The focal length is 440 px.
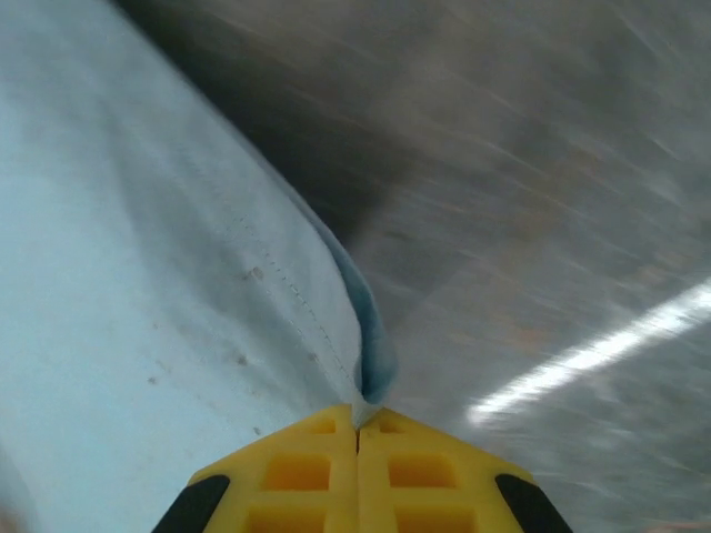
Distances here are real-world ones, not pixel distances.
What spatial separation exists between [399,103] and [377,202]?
36 mm

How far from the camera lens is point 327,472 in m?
0.070

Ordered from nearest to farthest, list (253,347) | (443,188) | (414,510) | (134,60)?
(414,510) → (443,188) → (134,60) → (253,347)

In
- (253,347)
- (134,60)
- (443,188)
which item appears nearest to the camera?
(443,188)

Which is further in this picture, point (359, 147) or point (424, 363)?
point (424, 363)

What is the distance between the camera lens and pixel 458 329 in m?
0.166

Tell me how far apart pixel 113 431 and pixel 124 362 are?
53 mm

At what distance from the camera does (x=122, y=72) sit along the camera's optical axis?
0.171 metres

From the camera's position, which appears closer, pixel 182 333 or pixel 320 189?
pixel 320 189

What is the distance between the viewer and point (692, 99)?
111 mm

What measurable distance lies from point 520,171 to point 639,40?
0.044 m

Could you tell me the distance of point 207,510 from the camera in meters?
0.055

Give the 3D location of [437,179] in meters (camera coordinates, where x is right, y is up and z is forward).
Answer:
(0.026, 0.028, 0.148)

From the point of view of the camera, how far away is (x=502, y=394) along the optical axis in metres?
0.167

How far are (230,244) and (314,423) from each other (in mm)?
120

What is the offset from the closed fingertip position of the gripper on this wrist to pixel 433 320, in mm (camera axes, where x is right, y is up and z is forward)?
(28, 13, 75)

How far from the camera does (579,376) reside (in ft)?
0.497

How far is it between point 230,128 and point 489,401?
14.9 centimetres

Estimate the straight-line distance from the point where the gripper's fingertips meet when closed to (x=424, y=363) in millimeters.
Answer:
88

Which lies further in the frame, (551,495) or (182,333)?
(182,333)

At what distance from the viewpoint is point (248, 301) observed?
0.192 m

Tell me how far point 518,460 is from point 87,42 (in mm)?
241

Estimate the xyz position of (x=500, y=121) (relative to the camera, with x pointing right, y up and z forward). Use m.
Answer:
(0.043, 0.043, 0.133)

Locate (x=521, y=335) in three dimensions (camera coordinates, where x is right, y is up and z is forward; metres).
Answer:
(0.058, -0.026, 0.155)

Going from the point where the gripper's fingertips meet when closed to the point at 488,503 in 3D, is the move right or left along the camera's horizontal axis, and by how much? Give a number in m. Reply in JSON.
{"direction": "right", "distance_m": 0.016}

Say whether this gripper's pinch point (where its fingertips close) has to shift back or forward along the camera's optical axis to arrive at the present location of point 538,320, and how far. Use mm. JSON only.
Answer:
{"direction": "forward", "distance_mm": 57}

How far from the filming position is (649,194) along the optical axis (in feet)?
0.404
